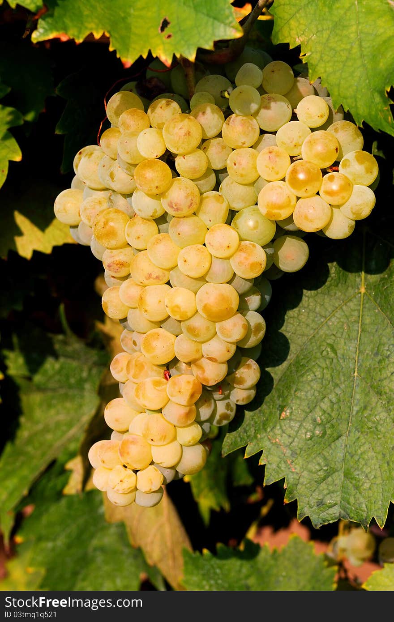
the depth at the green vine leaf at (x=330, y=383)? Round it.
about 14 in
